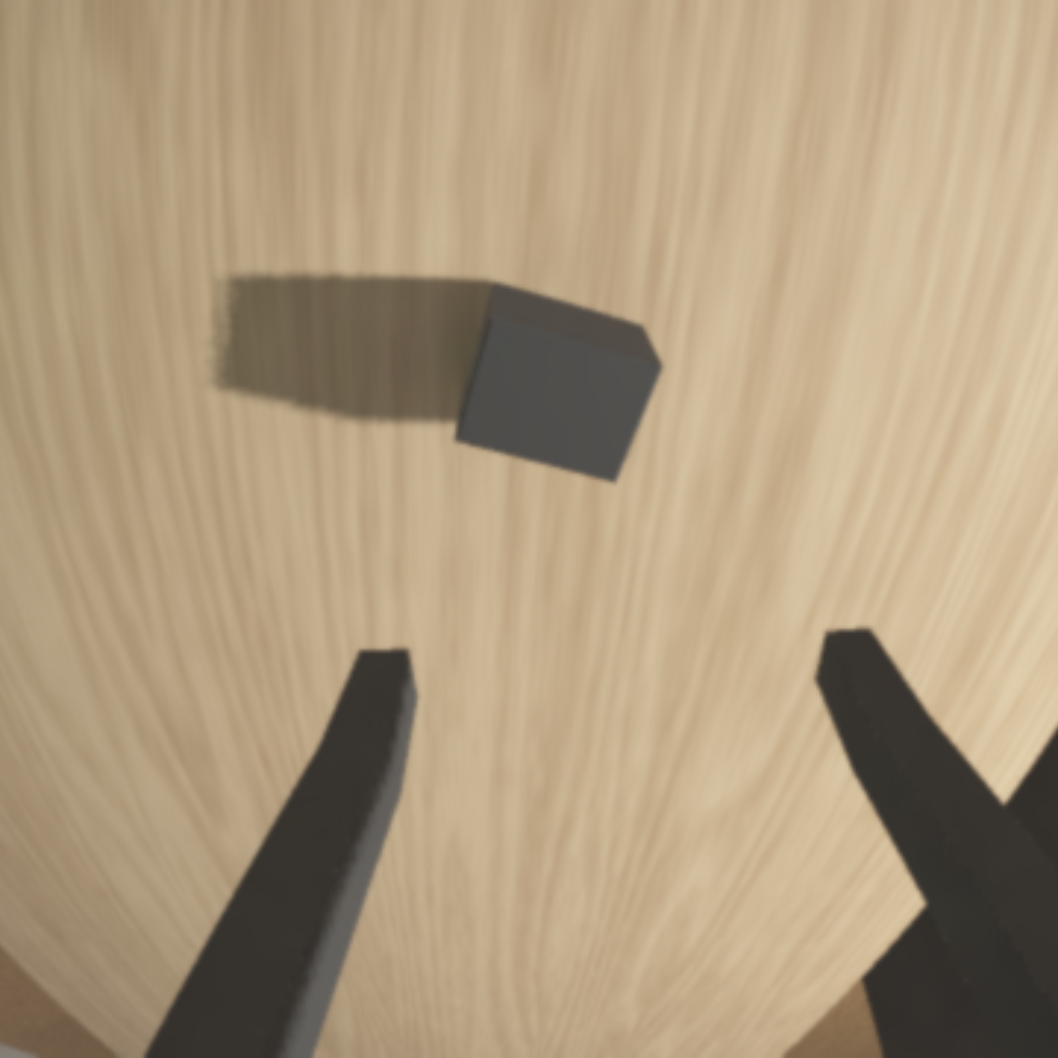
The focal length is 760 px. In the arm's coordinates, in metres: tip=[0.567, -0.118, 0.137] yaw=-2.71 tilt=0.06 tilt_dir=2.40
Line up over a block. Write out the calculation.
Block: at (556, 383)
Spot straight below the gripper: (580, 417)
Error right in the image ≈ -0.006 m
Error up in the image ≈ 0.011 m
Image right, in the arm's axes = (cos(yaw), sin(yaw)) = (cos(-2.71), sin(-2.71)) = (-0.908, -0.418)
Image up, in the arm's axes = (-sin(yaw), cos(yaw)) = (0.418, -0.908)
Move = error right × image right + error up × image up = -0.006 × (-0.908, -0.418) + 0.011 × (0.418, -0.908) = (0.010, -0.007) m
Target = tip + move = (0.567, -0.118) + (0.010, -0.007) = (0.577, -0.125) m
Distance to move = √(0.010² + (-0.007)²) = 0.012 m
Lined up to begin with (within 0.02 m)? 0.012 < 0.02, so yes
